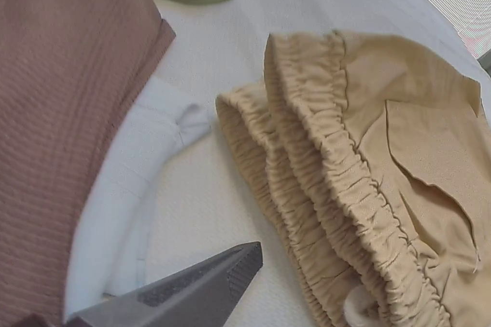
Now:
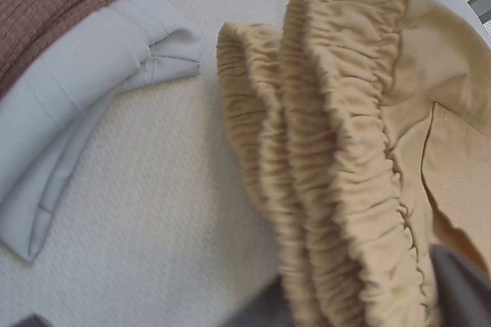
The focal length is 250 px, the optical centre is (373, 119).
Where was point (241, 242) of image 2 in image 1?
[276, 235]
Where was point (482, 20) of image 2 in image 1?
out of view
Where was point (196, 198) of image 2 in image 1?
[239, 215]
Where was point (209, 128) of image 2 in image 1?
[230, 166]
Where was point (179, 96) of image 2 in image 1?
[203, 151]
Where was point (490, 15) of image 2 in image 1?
out of view
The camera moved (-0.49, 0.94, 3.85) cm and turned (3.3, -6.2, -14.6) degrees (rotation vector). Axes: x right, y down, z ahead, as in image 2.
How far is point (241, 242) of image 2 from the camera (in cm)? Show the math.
Same point in image 1: (276, 235)
Lens distortion: too large to triangulate
Estimated depth ≈ 6.8 cm
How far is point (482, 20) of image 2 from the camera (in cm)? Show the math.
Same point in image 1: out of view, so can't triangulate
Estimated depth ≈ 130.0 cm
